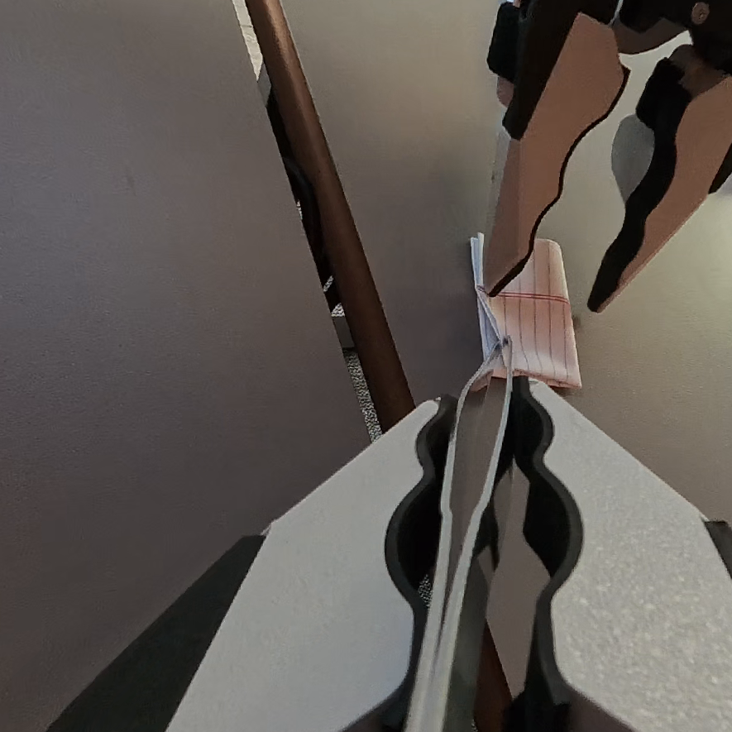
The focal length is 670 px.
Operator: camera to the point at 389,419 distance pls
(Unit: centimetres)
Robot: ~24.0 centimetres.
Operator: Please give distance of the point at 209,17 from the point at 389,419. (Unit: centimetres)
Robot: ~17.1 centimetres.
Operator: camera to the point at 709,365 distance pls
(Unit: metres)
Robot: ~0.308 metres.
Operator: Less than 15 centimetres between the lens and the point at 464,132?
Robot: No.
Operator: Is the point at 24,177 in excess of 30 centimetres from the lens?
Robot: No.
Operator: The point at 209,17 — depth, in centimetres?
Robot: ~29.2 centimetres.
